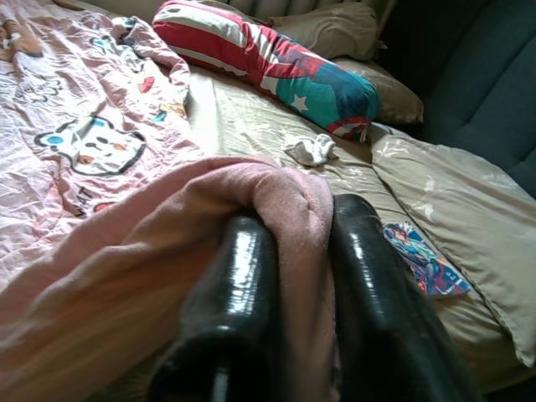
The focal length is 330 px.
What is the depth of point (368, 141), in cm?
114.5
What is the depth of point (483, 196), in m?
0.84
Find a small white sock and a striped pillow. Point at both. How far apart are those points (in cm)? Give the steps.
Small white sock: at (311, 152), depth ≈ 92.0 cm
Striped pillow: at (268, 59), depth ≈ 114.4 cm
Offset across the image ≈ 36.7 cm
Depth offset = 114.4 - 92.0 = 22.4 cm
Total distance = √(offset across the image² + depth offset²) = √(36.7² + 22.4²) = 43.0 cm
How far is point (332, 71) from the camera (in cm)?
107.3
